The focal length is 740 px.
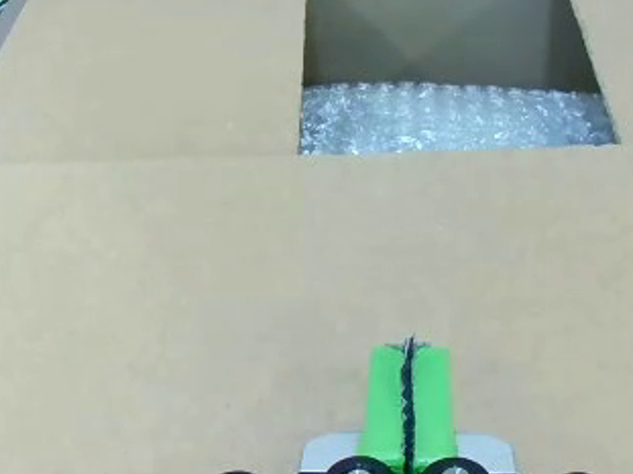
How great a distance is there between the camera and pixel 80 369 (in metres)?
0.178

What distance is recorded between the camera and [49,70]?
10.33 inches

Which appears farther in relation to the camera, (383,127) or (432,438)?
(383,127)

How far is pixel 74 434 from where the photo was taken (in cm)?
16.7

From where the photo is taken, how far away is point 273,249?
0.645 feet

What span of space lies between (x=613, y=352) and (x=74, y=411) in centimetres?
13.2

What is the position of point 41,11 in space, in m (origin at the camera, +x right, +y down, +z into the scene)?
(-0.118, -0.094, 0.290)

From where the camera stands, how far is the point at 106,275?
19.5 cm

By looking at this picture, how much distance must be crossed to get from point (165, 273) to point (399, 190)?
6.9 centimetres

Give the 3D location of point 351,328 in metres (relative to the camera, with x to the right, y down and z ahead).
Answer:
(0.008, 0.022, 0.180)

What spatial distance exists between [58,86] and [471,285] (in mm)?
167

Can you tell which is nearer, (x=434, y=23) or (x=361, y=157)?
(x=361, y=157)

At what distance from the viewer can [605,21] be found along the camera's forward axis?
259 millimetres

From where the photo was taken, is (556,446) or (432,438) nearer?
(432,438)

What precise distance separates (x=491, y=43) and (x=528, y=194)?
0.507 feet

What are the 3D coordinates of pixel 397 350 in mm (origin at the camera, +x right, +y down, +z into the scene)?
(15, 21, 135)

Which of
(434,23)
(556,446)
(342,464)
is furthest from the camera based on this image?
(434,23)

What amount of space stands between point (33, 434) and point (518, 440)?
0.373ft

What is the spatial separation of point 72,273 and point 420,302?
94 mm

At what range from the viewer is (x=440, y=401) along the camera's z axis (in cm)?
12.0

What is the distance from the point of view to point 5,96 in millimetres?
255

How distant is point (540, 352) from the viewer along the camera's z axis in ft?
0.561

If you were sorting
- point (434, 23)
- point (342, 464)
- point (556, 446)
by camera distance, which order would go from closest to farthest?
point (342, 464)
point (556, 446)
point (434, 23)
